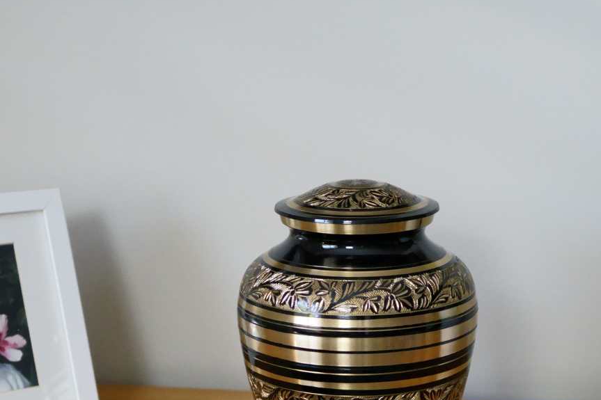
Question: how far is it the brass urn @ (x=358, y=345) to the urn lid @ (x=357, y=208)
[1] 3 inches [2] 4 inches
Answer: [2] 4 inches

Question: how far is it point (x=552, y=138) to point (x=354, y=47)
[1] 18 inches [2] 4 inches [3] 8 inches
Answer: [3] 8 inches

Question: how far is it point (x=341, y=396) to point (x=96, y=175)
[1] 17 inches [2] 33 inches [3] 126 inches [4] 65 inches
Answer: [1] 17 inches

